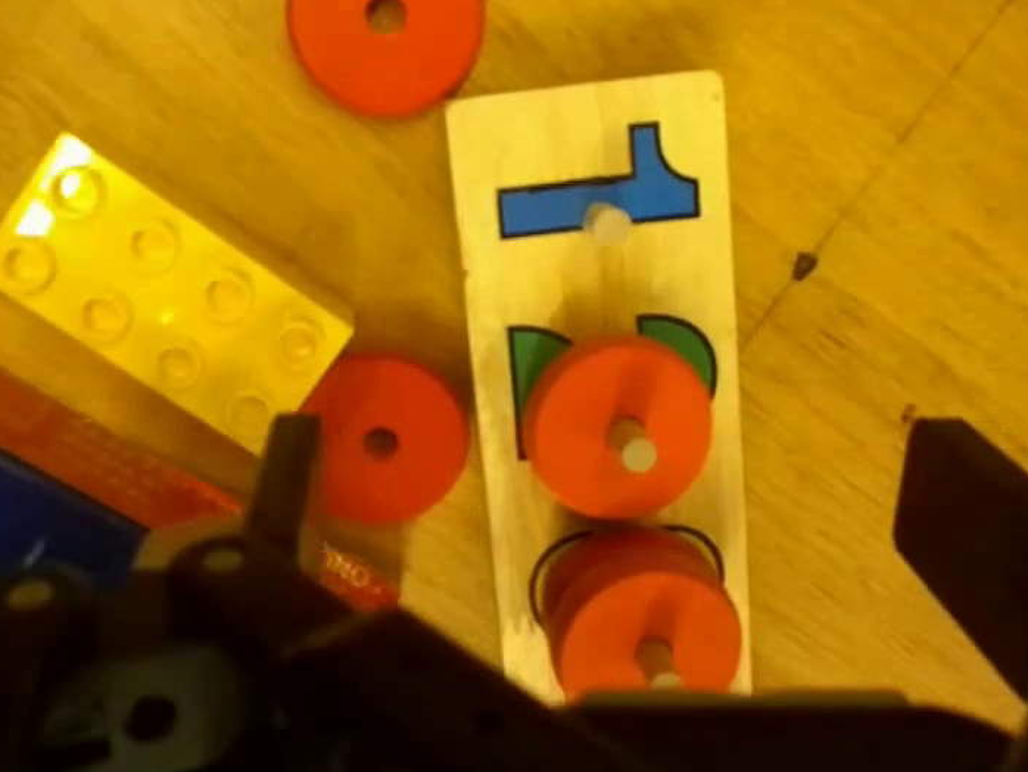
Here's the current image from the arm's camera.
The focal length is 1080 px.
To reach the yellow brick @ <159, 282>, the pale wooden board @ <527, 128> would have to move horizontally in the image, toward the left.
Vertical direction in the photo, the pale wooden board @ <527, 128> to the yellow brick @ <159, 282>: down.
